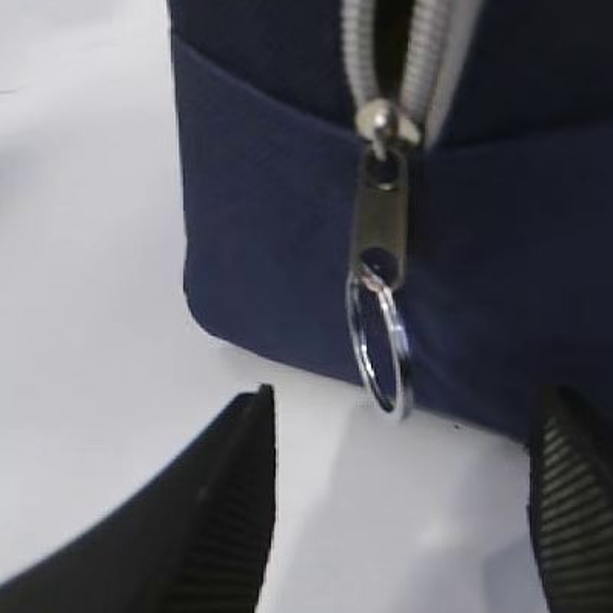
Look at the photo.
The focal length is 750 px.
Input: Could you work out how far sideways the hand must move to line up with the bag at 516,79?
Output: 1.7 cm right.
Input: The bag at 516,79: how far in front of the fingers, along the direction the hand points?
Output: 1.0 cm.
